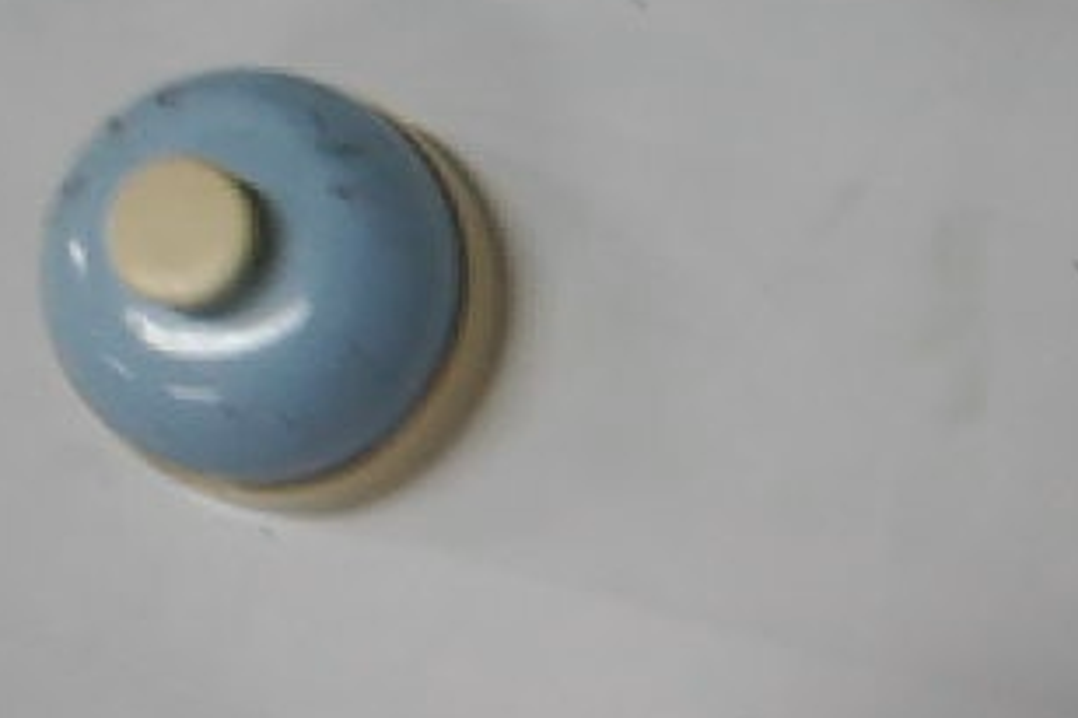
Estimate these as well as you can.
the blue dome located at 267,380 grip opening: 5.8 centimetres.
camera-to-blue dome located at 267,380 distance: 24.0 centimetres.
